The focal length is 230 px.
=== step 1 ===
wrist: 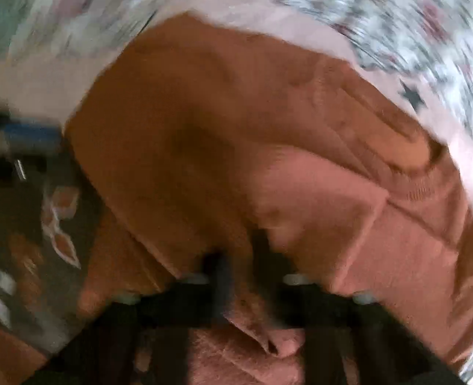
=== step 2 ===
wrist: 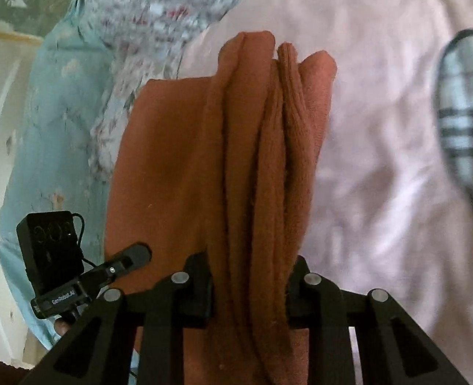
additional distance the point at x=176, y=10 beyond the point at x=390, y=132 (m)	0.214
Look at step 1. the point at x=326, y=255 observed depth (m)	0.124
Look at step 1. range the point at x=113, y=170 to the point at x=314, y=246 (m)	0.135
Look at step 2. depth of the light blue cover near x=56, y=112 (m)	0.473
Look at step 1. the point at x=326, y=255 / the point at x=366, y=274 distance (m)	0.043
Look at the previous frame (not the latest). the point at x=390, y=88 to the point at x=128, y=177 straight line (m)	0.284
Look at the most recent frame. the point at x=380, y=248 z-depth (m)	0.122
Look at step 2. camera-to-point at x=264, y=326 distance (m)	0.074
